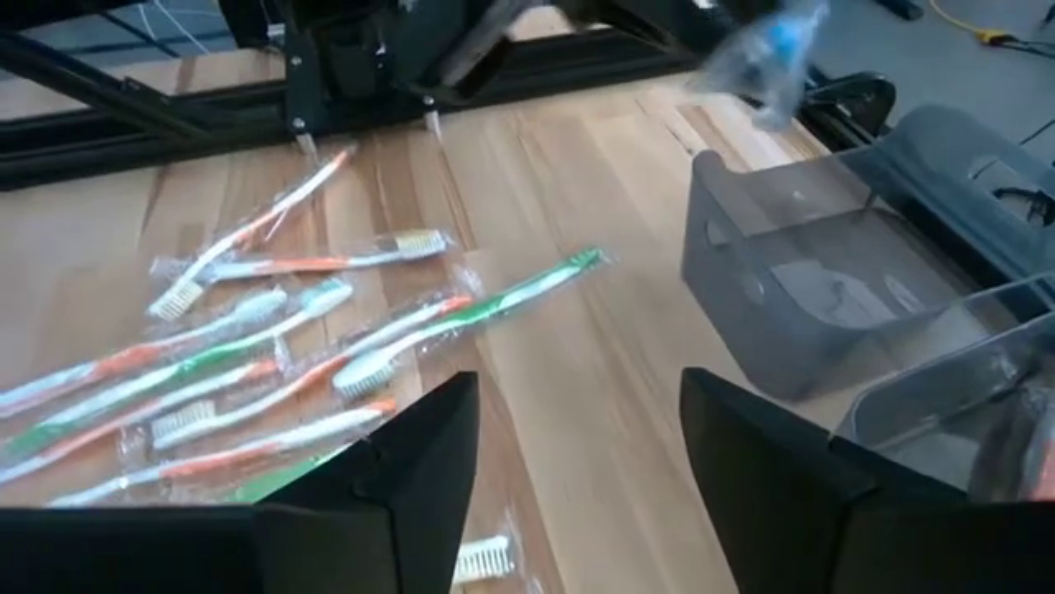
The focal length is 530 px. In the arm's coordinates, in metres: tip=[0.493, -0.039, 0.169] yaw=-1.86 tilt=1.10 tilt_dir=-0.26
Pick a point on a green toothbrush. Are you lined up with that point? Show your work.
Green toothbrush: at (332, 291)
Where the gripper would land if lowered straight down: below the image
Error right in the image: about -0.151 m
Error up in the image: about 0.178 m
Image right, in the arm's axes = (cos(yaw), sin(yaw)) = (cos(-1.86), sin(-1.86)) = (-0.285, -0.958)
Image up, in the arm's axes = (-sin(yaw), cos(yaw)) = (0.958, -0.285)
Move = error right * image right + error up * image up = -0.151 * (-0.285, -0.958) + 0.178 * (0.958, -0.285) = (0.214, 0.094) m
New position = tip + move = (0.493, -0.039) + (0.214, 0.094) = (0.707, 0.055) m
Distance to move = sqrt(0.214^2 + 0.094^2) = 0.234 m
Lined up (within 0.02 m)? 0.234 >= 0.02, so no
